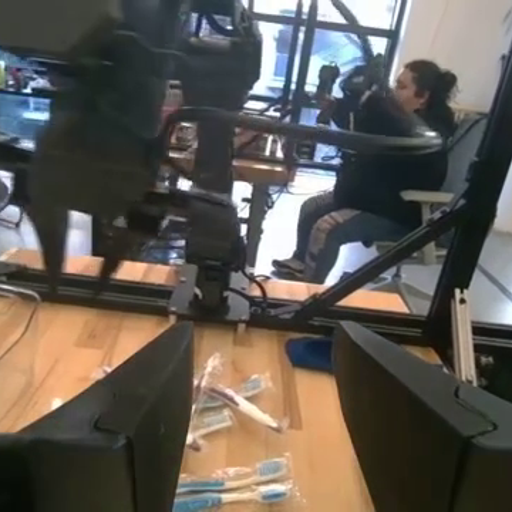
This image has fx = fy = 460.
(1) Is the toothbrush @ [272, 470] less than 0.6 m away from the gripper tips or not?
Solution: yes
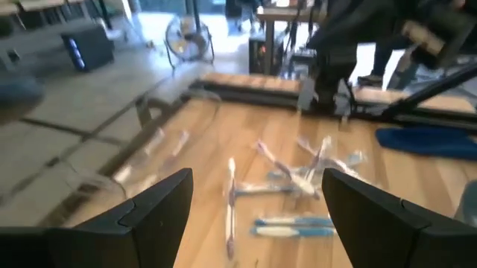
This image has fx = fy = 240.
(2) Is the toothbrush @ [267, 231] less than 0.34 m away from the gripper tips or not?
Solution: yes
